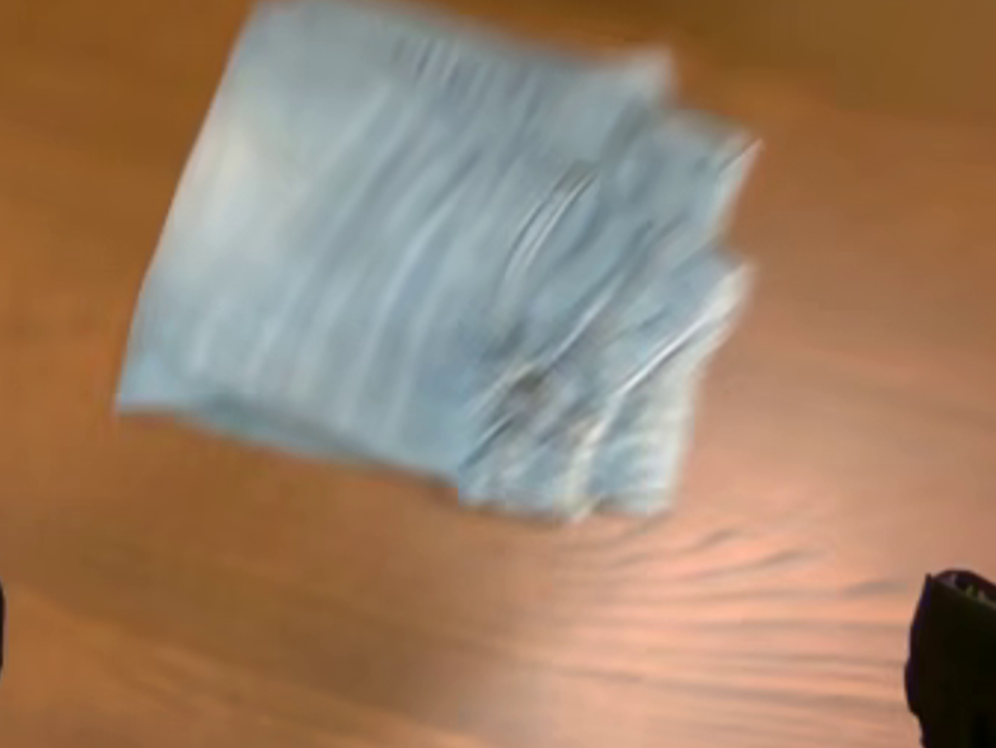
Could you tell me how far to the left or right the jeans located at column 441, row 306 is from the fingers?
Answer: Maybe 0.4 inches left.
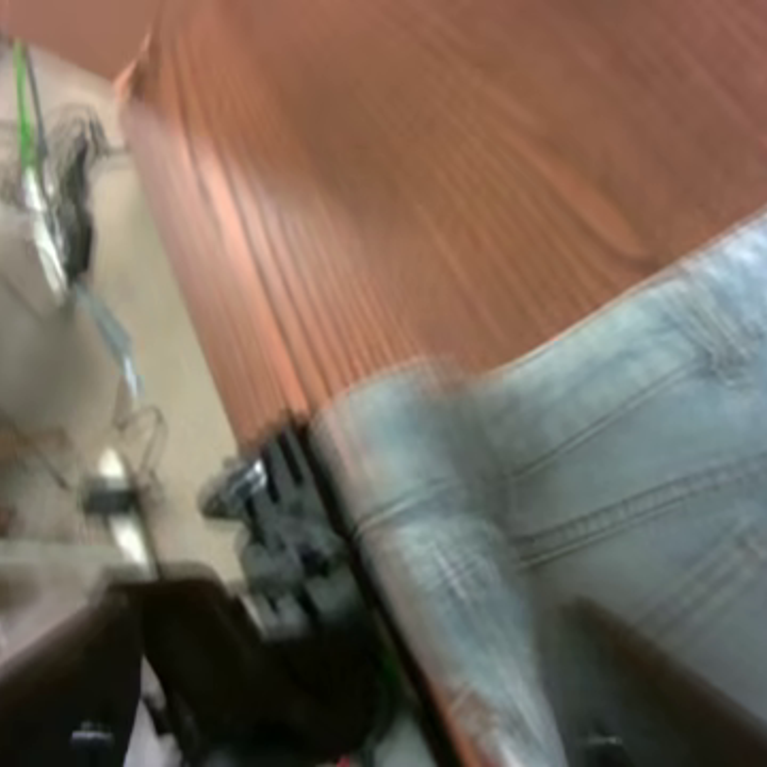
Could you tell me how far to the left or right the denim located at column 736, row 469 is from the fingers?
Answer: Maybe 6.2 inches right.
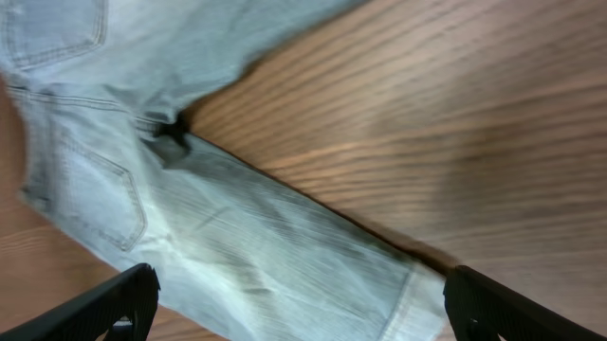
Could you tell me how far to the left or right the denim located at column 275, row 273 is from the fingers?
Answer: Maybe 1.0 inches left.
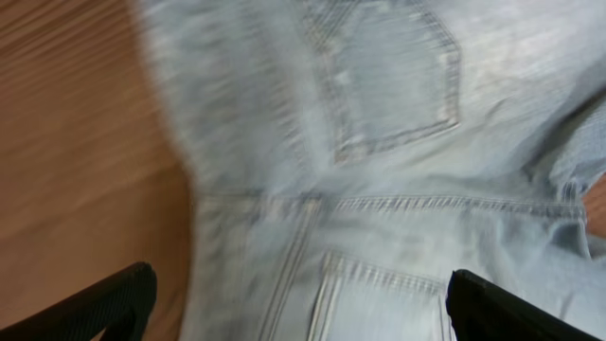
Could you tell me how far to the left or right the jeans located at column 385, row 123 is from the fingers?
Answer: Maybe 2.7 inches right.
